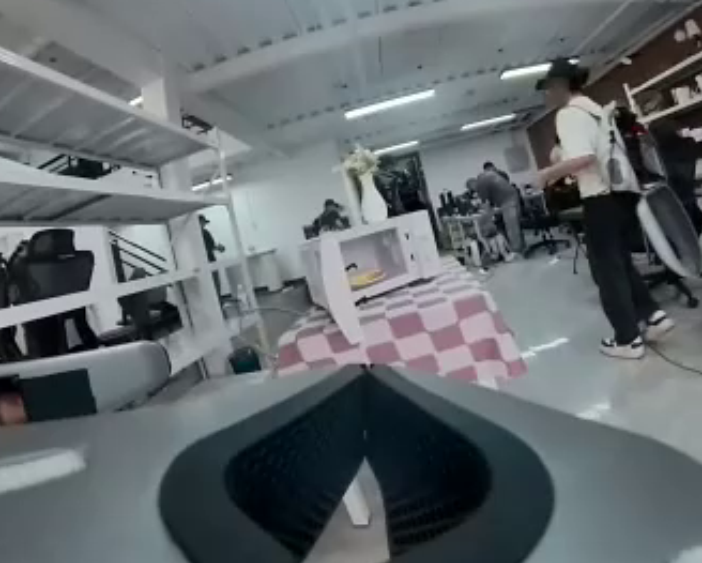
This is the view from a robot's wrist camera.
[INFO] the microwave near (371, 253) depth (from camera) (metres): 1.35
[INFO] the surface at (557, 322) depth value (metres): 2.13
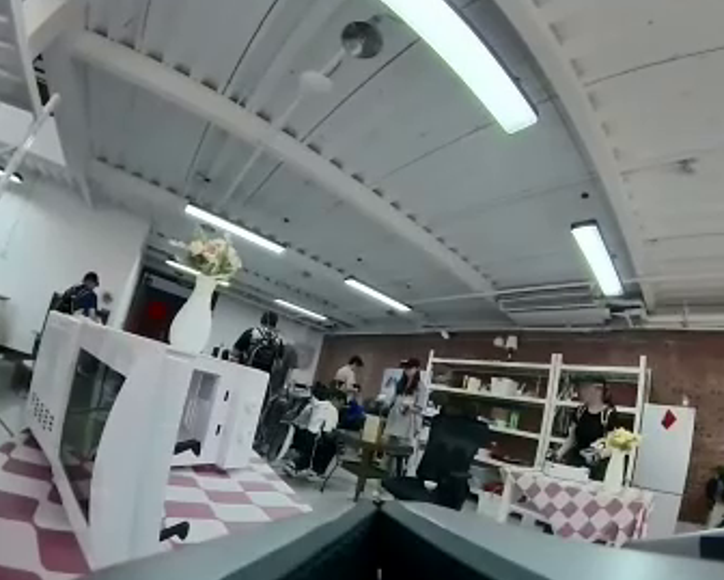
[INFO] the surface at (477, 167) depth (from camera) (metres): 2.49
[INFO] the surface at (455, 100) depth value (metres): 1.99
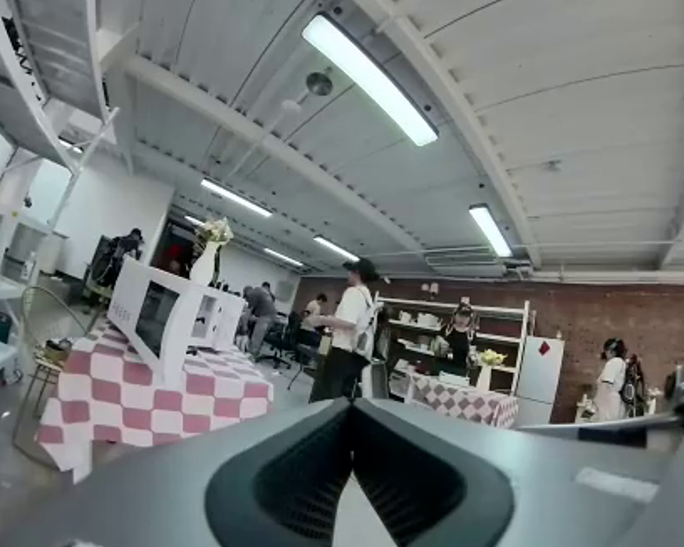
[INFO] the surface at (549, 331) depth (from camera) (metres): 3.23
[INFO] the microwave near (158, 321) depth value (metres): 0.57
